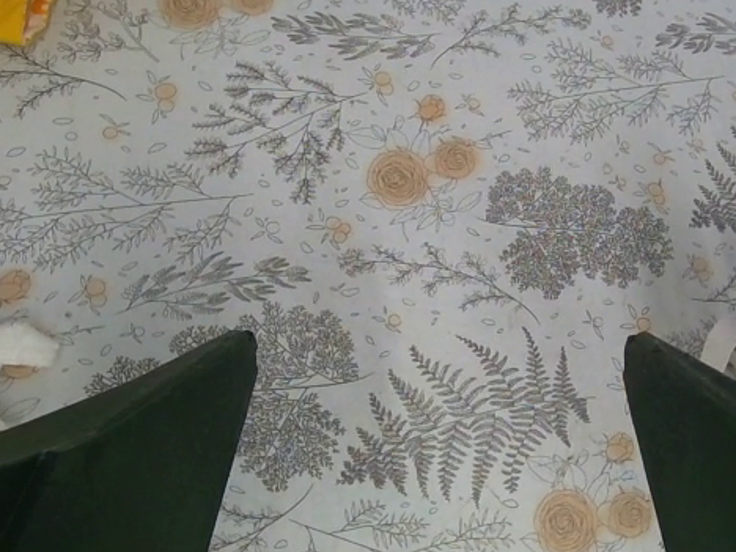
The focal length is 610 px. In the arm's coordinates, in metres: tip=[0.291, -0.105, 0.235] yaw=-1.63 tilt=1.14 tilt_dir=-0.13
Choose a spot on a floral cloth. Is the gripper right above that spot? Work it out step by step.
Floral cloth: at (445, 139)
Where the gripper would land: (382, 395)
Offset right in the picture ≈ 0.037 m
Offset up in the picture ≈ 0.168 m
Picture right, in the arm's axes = (cos(yaw), sin(yaw)) = (cos(-1.63), sin(-1.63)) = (-0.059, -0.998)
Picture up, in the arm's axes = (-sin(yaw), cos(yaw)) = (0.998, -0.059)
Move = offset right × picture right + offset up × picture up = 0.037 × (-0.059, -0.998) + 0.168 × (0.998, -0.059) = (0.165, -0.047) m
Target = tip + move = (0.291, -0.105) + (0.165, -0.047) = (0.456, -0.152) m
Length of the move = √(0.165² + (-0.047)²) = 0.172 m
Lined up (within 0.02 m)? 0.172 ≥ 0.02, so no
